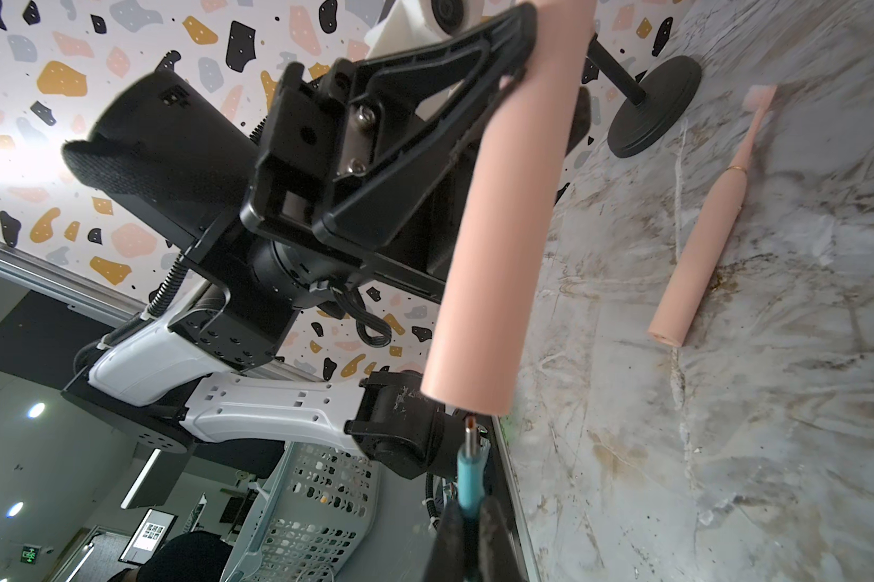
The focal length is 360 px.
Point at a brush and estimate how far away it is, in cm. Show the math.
Pixel: (700, 256)
Opposite edges: (663, 343), (771, 85)
Size in pixels = sqrt((771 - 663)^2 + (343 - 85)^2) = 280 px
Physical size: about 20.8 cm
Depth = focal length * physical size / size in pixels = 360 * 20.8 / 280 = 26.7 cm
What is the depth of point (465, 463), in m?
0.090
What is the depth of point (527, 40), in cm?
9.0
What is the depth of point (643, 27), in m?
0.527
